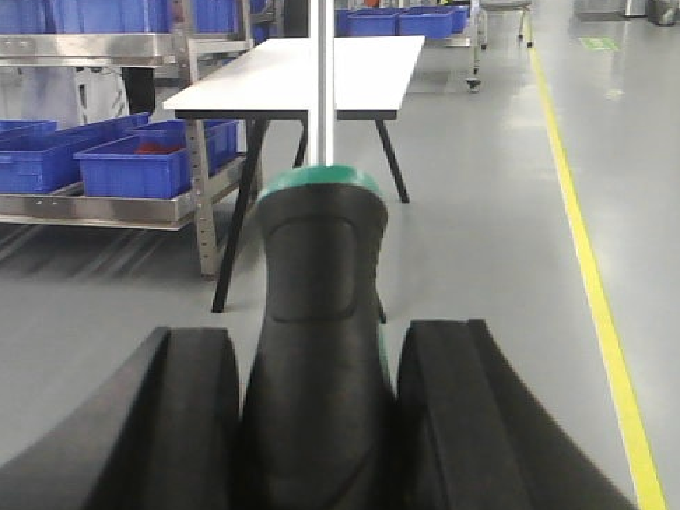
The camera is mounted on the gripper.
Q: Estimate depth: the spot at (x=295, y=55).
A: 98.6 inches
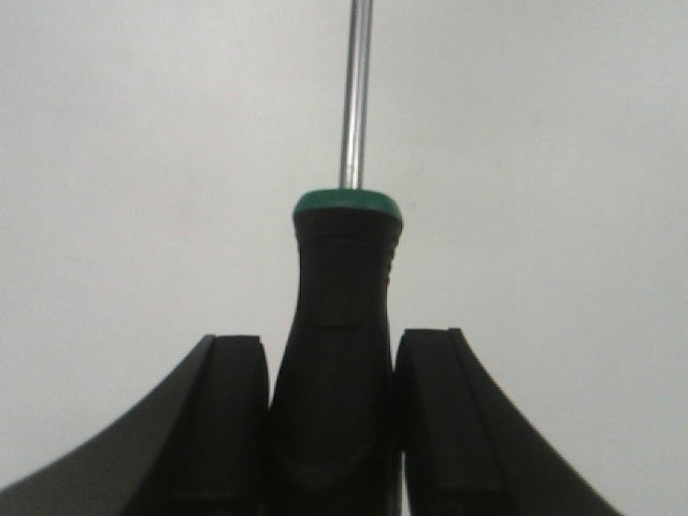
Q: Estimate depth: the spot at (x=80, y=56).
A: 11.5 inches
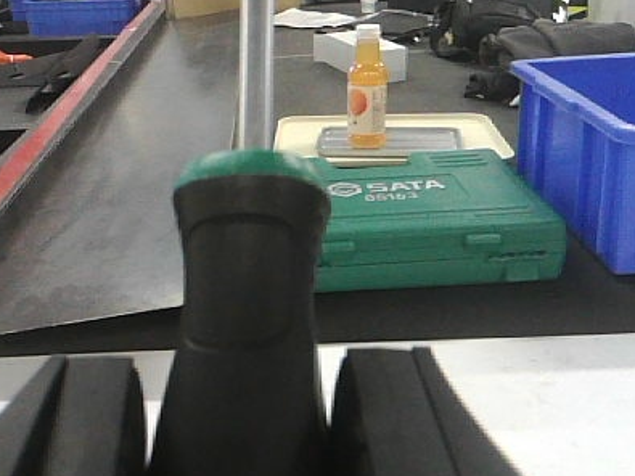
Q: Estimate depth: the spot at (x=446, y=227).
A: 34.1 inches
